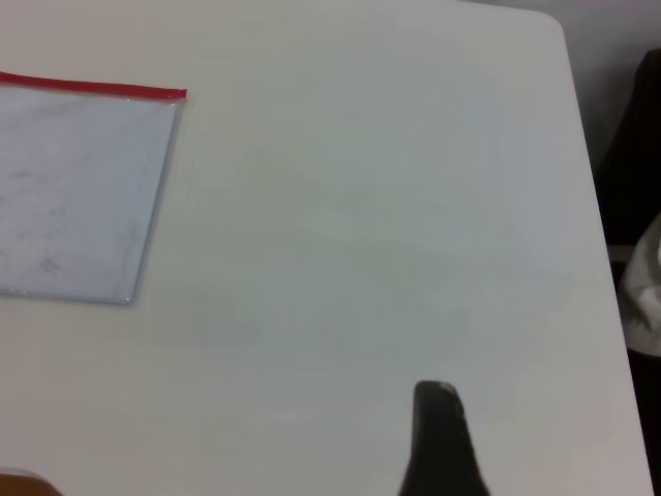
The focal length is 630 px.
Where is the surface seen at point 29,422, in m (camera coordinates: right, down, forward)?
(-0.207, 0.118, 0.444)

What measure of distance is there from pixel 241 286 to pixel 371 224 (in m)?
0.13

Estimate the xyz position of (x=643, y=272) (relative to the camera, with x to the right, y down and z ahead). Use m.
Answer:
(0.389, 0.023, 0.773)

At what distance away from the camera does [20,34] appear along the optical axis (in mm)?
640

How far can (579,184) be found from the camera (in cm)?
60.4

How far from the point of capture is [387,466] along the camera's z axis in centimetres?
44.9

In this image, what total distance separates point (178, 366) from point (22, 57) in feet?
1.21

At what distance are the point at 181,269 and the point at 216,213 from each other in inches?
2.44

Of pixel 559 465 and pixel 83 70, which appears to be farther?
pixel 83 70

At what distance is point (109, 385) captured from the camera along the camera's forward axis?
0.46m

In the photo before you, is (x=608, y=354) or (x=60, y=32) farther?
(x=60, y=32)

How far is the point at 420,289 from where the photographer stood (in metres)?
0.53

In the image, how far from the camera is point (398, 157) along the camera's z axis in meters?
0.60

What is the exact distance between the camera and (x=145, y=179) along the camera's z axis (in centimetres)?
56.0

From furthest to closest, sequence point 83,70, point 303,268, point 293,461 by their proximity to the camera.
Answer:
point 83,70 > point 303,268 > point 293,461

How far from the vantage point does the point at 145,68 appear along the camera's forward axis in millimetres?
631

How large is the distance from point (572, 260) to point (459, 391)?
0.17 metres

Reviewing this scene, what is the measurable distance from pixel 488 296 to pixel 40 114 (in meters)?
0.44

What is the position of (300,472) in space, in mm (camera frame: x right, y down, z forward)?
(-17, 153, 441)

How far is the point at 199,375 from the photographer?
47.2cm

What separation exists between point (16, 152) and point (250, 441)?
0.33m

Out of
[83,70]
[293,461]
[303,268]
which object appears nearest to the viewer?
[293,461]
